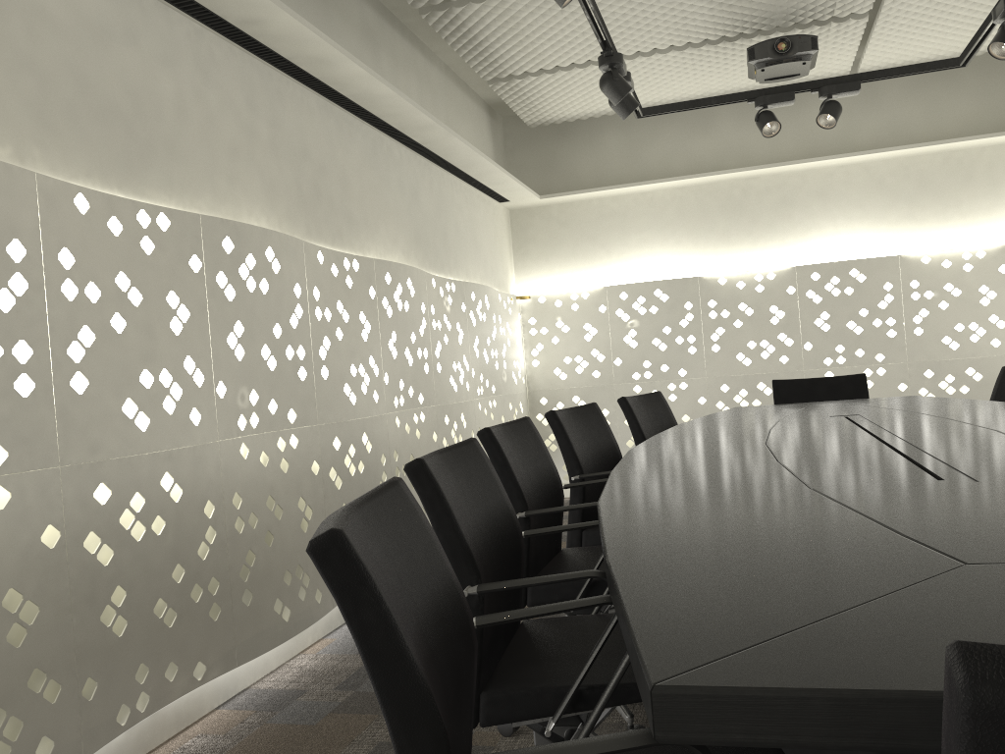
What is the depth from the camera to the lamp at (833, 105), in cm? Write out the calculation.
Opposite edges: (856, 82), (823, 128)
True span parallel to the image plane ~ 26.1 cm
Span in pixels = sqrt((856 - 823)**2 + (128 - 82)**2) = 57 px
Focal length ~ 870 px
Depth = focal length * true span / span in pixels = 870 * 26.1 / 57 = 398.4 cm
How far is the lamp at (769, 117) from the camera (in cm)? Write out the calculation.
Opposite edges: (771, 94), (771, 137)
True span parallel to the image plane ~ 20.0 cm
Span in pixels = 137 - 94 = 43 px
Depth = focal length * true span / span in pixels = 870 * 20.0 / 43 = 404.7 cm
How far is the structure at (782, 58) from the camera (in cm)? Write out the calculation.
Opposite edges: (746, 60), (818, 51)
True span parallel to the image plane ~ 35.8 cm
Span in pixels = sqrt((818 - 746)**2 + (60 - 51)**2) = 73 px
Depth = focal length * true span / span in pixels = 870 * 35.8 / 73 = 426.7 cm
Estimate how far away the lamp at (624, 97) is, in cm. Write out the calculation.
Opposite edges: (606, 72), (628, 116)
True span parallel to the image plane ~ 20.3 cm
Span in pixels = sqrt((628 - 606)**2 + (116 - 72)**2) = 49 px
Depth = focal length * true span / span in pixels = 870 * 20.3 / 49 = 360.4 cm
